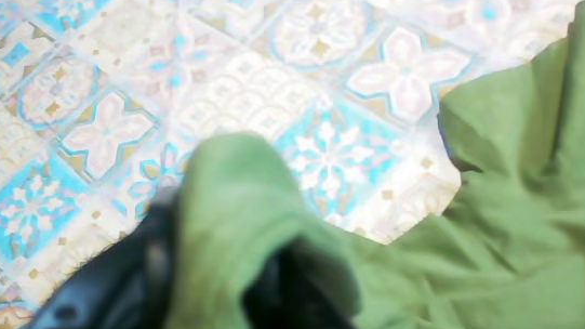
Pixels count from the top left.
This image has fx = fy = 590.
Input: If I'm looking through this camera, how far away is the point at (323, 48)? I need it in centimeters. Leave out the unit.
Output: 50.2
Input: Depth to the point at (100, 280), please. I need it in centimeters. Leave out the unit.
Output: 8.5
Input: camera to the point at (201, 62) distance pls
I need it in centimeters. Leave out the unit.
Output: 53.1
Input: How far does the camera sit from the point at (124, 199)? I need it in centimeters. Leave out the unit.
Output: 45.8
